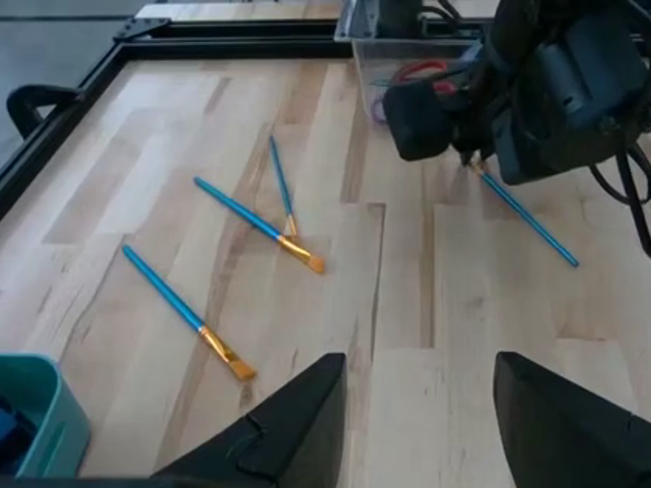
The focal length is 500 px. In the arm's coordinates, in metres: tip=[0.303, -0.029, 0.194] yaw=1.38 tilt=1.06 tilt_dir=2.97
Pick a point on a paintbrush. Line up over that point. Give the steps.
Paintbrush: pixel (242, 371)
Where the gripper would land: below the picture
Offset right in the picture ~ -0.111 m
Offset up in the picture ~ 0.125 m
Picture right, in the arm's axes = (cos(yaw), sin(yaw)) = (cos(1.38), sin(1.38)) = (0.190, 0.982)
Picture up, in the arm's axes = (-sin(yaw), cos(yaw)) = (-0.982, 0.190)
Move = offset right * picture right + offset up * picture up = -0.111 * (0.190, 0.982) + 0.125 * (-0.982, 0.190) = (-0.144, -0.085) m
New position = tip + move = (0.303, -0.029) + (-0.144, -0.085) = (0.159, -0.114) m
Length of the move = sqrt((-0.144)**2 + (-0.085)**2) = 0.167 m
Lined up before the move (within 0.02 m)? 0.167 >= 0.02, so no
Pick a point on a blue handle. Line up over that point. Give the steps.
Blue handle: pixel (211, 191)
Where the gripper would land: below the picture
Offset right in the picture ~ -0.175 m
Offset up in the picture ~ 0.321 m
Picture right, in the arm's axes = (cos(yaw), sin(yaw)) = (cos(1.38), sin(1.38)) = (0.190, 0.982)
Picture up, in the arm's axes = (-sin(yaw), cos(yaw)) = (-0.982, 0.190)
Move = offset right * picture right + offset up * picture up = -0.175 * (0.190, 0.982) + 0.321 * (-0.982, 0.190) = (-0.348, -0.111) m
New position = tip + move = (0.303, -0.029) + (-0.348, -0.111) = (-0.045, -0.140) m
Length of the move = sqrt((-0.348)**2 + (-0.111)**2) = 0.365 m
Lined up before the move (within 0.02 m)? 0.365 >= 0.02, so no
